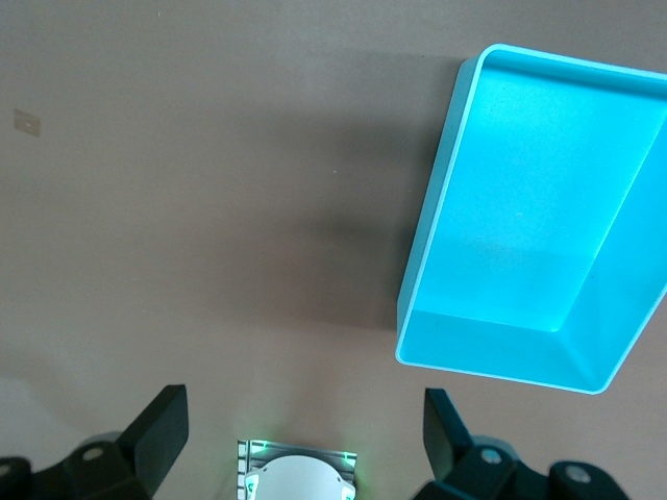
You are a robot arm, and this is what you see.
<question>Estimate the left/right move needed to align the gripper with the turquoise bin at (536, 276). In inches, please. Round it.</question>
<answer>right: 10 inches</answer>
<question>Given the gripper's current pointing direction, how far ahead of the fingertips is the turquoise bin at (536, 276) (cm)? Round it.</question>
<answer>33 centimetres</answer>
